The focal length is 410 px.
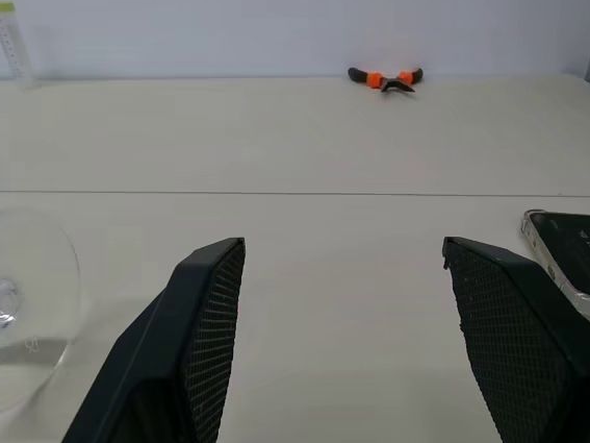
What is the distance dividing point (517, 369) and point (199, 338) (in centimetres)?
5.4

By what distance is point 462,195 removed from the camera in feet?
0.965

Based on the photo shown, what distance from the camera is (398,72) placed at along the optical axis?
594 mm

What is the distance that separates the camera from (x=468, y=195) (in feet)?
0.962

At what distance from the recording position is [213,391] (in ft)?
0.240

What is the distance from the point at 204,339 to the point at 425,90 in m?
0.552

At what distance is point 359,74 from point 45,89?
0.448 m

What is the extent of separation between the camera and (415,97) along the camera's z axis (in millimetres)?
515

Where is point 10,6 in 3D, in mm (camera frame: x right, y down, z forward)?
(-371, -280, 527)

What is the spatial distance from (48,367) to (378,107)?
16.62 inches

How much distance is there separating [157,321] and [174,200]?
24.0cm

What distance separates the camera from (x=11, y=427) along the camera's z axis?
0.517 ft

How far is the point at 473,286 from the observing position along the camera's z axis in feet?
0.284

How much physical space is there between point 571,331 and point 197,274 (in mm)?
63

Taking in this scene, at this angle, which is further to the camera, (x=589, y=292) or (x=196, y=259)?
(x=589, y=292)

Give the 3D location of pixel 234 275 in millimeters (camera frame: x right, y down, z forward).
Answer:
(-13, 12, 91)

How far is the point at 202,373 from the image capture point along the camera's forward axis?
6.7 centimetres

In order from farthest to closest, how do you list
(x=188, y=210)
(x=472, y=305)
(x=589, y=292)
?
(x=188, y=210) → (x=589, y=292) → (x=472, y=305)

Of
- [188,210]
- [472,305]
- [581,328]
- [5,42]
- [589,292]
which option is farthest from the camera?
[5,42]

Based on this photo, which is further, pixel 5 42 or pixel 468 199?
pixel 5 42

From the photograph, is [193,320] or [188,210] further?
[188,210]

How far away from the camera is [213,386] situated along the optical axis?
7.3 cm

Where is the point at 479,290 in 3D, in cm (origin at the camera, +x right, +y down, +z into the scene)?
(3.8, 1.4, 8.4)
